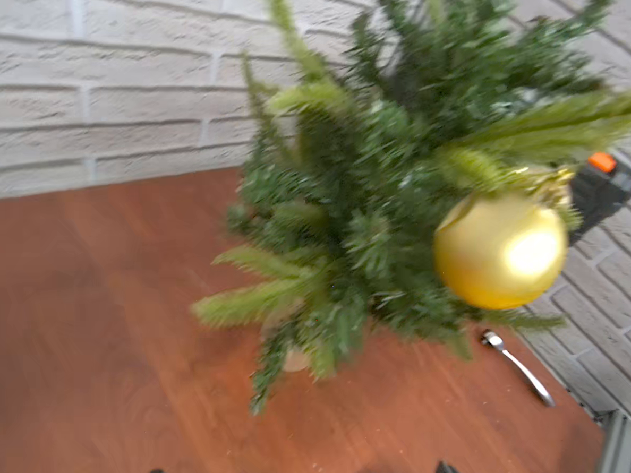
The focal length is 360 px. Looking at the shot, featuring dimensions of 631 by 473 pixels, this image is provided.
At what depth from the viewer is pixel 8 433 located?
0.277 metres

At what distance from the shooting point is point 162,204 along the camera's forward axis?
0.503m

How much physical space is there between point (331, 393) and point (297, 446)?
3.00 inches

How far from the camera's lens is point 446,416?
47.0 cm

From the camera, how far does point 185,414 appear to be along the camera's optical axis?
0.342m

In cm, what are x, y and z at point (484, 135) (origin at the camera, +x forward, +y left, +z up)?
(21.5, -9.6, 5.3)

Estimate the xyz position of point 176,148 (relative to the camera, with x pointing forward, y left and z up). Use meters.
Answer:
(0.554, 0.215, 0.123)

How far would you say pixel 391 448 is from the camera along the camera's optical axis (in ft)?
1.342

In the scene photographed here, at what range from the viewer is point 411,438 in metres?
0.428

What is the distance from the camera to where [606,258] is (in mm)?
626

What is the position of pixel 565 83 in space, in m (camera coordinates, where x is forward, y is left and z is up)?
(0.221, -0.144, 0.081)

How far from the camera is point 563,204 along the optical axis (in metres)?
0.177

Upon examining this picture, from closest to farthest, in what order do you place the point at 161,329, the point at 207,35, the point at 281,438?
the point at 281,438 < the point at 161,329 < the point at 207,35

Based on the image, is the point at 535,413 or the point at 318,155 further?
the point at 535,413

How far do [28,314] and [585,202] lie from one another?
0.716m

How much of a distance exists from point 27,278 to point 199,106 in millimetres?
312

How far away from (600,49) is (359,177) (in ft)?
1.849

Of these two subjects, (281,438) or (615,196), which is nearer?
(281,438)

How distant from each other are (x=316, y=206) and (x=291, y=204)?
0.073ft

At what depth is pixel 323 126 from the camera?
0.938 feet

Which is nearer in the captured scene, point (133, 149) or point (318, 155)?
point (318, 155)

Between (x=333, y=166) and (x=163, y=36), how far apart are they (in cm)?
30.9

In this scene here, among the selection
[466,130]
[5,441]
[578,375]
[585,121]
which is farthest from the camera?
[578,375]
